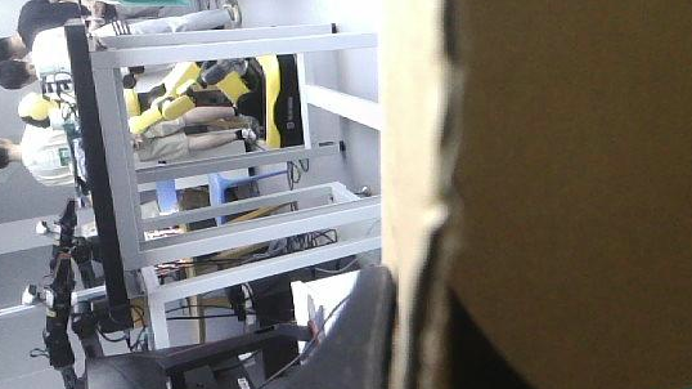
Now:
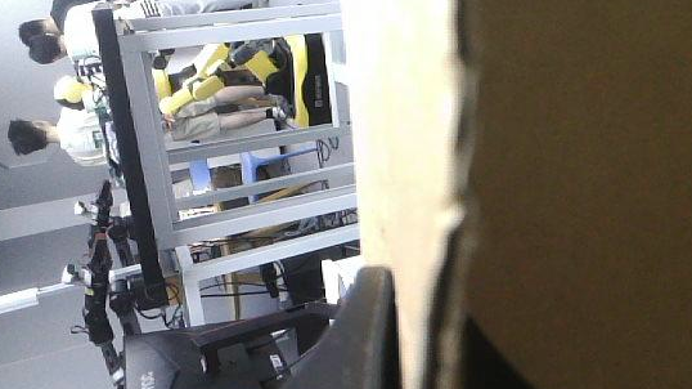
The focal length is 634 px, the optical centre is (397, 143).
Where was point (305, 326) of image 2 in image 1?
[272, 349]
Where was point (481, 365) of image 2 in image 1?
on the gripper
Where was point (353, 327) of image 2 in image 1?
on the gripper
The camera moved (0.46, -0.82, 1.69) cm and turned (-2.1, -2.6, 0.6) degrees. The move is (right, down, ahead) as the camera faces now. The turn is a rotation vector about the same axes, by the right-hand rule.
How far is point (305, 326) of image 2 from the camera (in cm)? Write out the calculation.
Same point in image 1: (272, 349)
Lens distortion: small
With the camera's turn undone = (272, 349) rotated by (2.1, 2.6, -0.6) degrees = (305, 323)
Shift in y = 323 - 326 = -3 px, too small to triangulate
Depth ≈ 286.2 cm
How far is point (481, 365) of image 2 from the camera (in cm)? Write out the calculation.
Same point in image 1: it moves with the camera, so can't triangulate
Depth ≈ 8.2 cm
